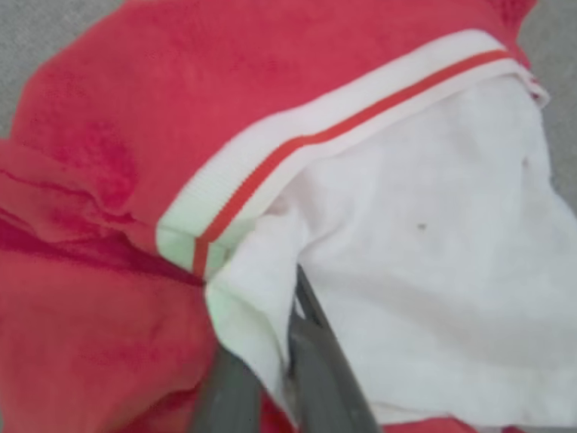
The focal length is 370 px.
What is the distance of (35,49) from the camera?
15.3 cm

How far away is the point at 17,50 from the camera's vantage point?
0.152 meters

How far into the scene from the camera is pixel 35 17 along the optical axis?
15.5cm

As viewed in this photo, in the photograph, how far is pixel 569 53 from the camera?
187 mm

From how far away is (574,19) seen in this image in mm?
190
